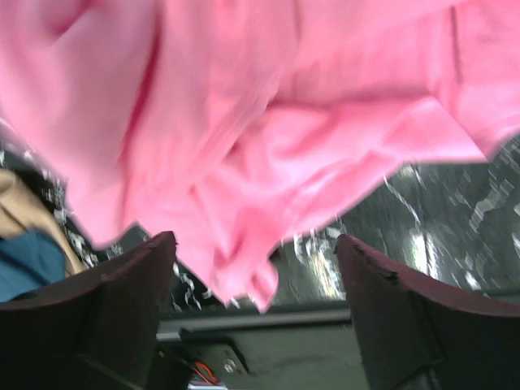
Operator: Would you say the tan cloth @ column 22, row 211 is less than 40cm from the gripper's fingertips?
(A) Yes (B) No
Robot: (A) Yes
